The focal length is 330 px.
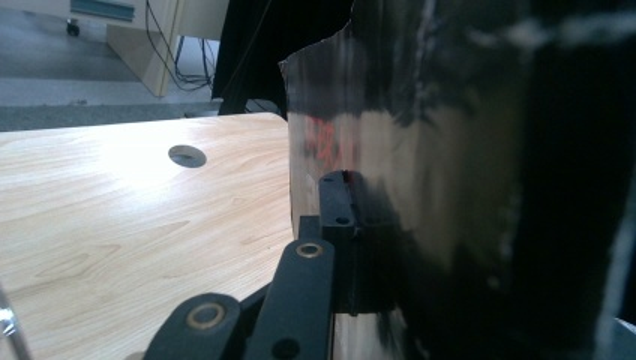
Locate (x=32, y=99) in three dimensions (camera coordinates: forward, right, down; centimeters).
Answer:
(122.1, -108.2, -30.5)

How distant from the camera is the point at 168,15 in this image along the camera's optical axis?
1414mm

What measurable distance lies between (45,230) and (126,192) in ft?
0.269

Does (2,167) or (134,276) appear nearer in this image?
(134,276)

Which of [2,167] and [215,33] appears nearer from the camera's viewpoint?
[2,167]

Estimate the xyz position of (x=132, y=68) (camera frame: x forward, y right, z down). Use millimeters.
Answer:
(1671, -960, -579)

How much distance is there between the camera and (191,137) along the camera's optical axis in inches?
18.81

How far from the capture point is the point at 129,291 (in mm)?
275

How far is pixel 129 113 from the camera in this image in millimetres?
1408

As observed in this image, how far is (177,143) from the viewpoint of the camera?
0.455 meters

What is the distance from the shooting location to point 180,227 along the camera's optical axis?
349mm

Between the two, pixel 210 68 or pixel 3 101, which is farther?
pixel 210 68

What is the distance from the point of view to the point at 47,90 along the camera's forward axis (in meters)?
1.294

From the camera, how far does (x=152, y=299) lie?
279 millimetres

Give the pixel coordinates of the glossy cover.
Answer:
(435, 173)

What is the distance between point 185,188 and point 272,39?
121.6 cm

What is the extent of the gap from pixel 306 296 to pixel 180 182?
14.94 inches

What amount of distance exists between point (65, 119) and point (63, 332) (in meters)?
1.296
